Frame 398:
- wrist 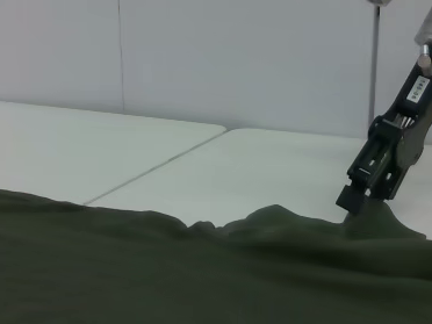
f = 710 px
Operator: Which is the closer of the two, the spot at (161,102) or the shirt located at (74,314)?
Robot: The shirt located at (74,314)
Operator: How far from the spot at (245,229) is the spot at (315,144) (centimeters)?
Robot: 32.1 centimetres
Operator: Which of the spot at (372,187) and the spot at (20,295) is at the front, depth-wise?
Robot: The spot at (20,295)
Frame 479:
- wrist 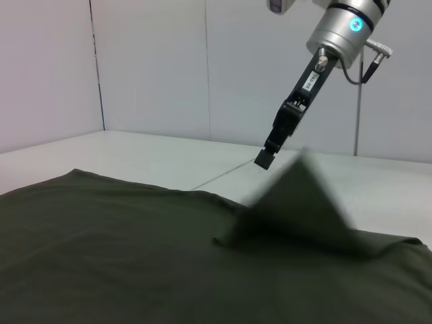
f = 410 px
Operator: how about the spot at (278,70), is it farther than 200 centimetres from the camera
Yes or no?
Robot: No
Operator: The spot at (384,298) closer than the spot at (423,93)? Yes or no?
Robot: Yes
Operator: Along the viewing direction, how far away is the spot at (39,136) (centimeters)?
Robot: 110.0 centimetres
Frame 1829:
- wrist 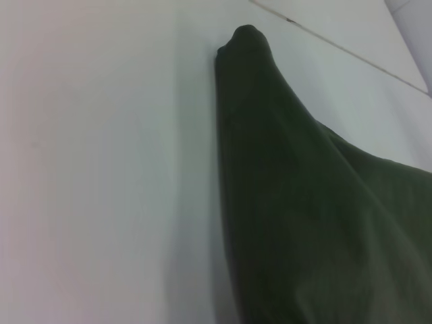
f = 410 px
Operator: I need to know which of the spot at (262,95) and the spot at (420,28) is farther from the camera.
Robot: The spot at (420,28)
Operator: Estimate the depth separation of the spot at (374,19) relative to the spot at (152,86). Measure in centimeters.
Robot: 46.9 centimetres
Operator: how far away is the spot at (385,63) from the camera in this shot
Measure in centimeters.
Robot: 63.8 centimetres
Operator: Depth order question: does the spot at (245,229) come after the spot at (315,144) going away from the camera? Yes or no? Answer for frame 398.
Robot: No
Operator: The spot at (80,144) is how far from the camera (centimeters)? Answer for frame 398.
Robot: 91.9 centimetres
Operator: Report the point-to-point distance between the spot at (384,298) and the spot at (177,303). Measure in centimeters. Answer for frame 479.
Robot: 19.9 centimetres
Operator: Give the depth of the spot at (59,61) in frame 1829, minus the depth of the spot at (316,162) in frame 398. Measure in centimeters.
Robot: -64.5 centimetres
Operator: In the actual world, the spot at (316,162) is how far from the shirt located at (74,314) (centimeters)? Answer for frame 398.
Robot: 42.6 centimetres
